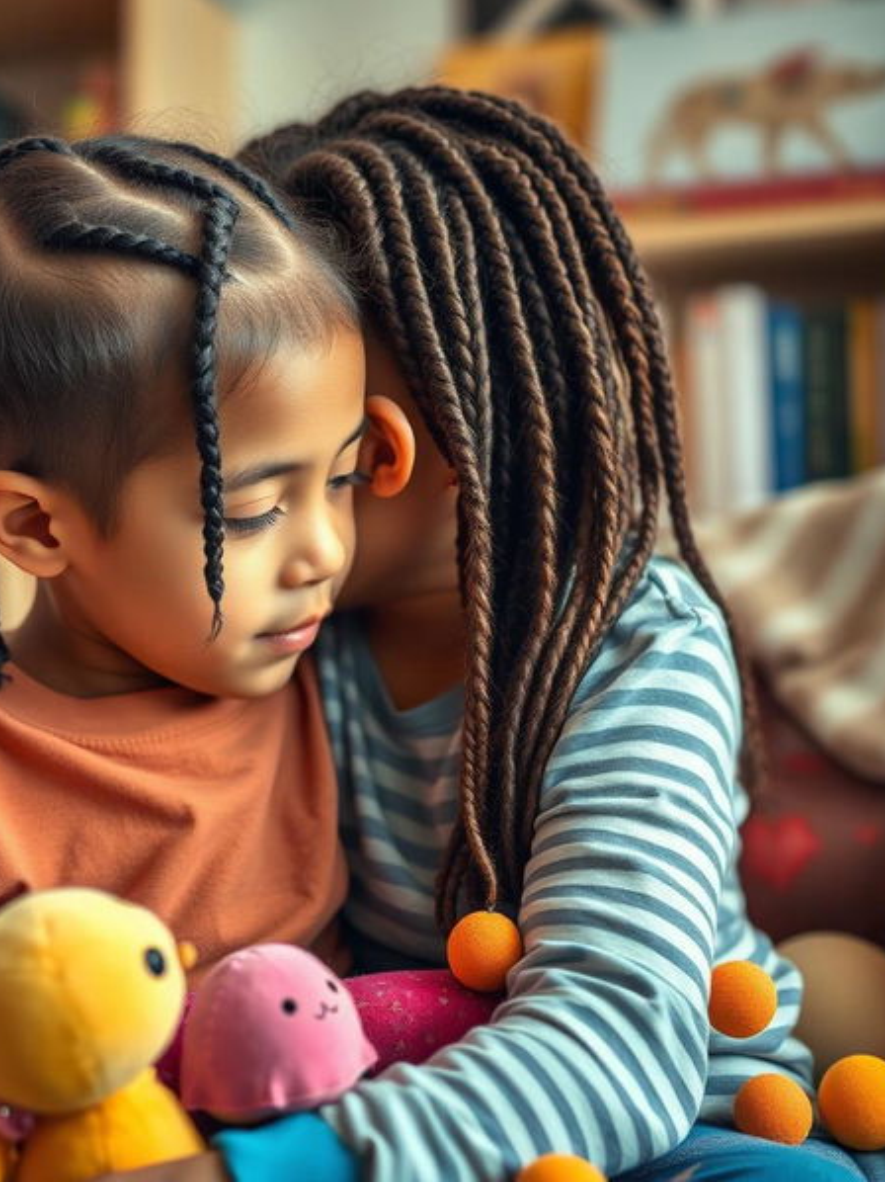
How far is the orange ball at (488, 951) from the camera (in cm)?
78.1
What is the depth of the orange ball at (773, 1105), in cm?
79.7
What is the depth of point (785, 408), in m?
2.049
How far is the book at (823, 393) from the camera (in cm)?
204.1
